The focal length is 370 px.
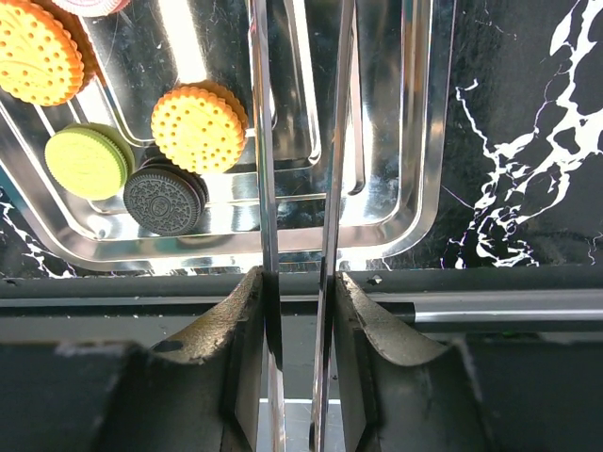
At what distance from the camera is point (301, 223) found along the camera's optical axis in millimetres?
236

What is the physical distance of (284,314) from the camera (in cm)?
29.2

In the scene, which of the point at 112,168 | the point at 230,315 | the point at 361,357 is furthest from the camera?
the point at 112,168

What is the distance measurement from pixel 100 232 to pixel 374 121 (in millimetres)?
196

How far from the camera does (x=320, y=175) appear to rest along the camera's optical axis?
0.214m

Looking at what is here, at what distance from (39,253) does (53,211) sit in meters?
0.054

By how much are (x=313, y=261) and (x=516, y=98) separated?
0.150 m

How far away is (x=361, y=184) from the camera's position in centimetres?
21.6

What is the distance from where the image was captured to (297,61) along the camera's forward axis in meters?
0.178

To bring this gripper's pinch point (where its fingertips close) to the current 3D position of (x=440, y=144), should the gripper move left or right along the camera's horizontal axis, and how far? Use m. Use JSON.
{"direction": "right", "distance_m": 0.071}

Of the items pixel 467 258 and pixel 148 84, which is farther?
pixel 467 258

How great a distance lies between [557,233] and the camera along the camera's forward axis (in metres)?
0.227

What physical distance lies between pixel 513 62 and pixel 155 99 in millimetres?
179

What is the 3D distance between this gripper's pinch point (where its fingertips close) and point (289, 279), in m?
0.130

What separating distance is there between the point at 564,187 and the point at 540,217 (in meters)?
0.022

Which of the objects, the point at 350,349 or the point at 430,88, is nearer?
the point at 350,349

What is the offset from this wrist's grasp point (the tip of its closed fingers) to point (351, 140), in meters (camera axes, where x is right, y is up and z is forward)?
(0.027, 0.068, 0.051)

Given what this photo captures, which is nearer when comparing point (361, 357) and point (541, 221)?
point (361, 357)

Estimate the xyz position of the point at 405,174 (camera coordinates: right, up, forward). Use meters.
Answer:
(0.056, 0.031, 0.207)

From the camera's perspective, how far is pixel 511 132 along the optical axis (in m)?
0.192

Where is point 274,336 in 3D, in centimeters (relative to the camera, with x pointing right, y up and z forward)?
(-1.0, -3.6, 12.6)

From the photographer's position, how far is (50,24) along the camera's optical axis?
167 millimetres

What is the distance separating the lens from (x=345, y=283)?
0.124 m

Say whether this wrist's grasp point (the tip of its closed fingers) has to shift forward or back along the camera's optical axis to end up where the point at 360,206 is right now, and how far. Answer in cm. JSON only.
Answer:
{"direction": "forward", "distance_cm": 7.6}

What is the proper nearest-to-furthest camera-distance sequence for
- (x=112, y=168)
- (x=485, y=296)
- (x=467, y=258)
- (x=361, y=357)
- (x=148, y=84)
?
(x=361, y=357) → (x=148, y=84) → (x=112, y=168) → (x=467, y=258) → (x=485, y=296)

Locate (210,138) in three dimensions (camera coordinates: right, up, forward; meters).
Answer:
(-0.049, 0.048, 0.193)

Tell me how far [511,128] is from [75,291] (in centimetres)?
34.0
